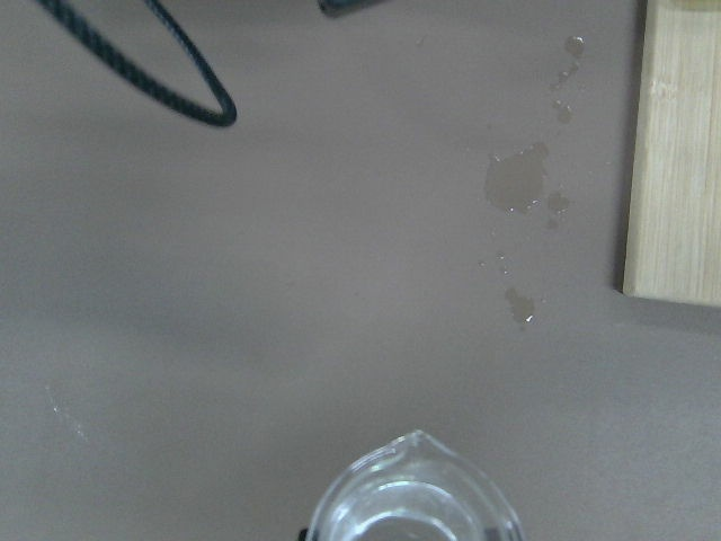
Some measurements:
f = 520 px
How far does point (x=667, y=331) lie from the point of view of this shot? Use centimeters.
Maybe 35.2 cm.
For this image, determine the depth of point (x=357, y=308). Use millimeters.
Somewhere near 375 mm.
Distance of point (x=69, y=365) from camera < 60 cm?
yes
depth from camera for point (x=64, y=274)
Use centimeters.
Point (x=64, y=274) sits about 40.0 cm away.
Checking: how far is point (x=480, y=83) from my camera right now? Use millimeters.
385 mm, roughly.
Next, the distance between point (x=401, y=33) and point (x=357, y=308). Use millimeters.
Around 211 mm, point to point.
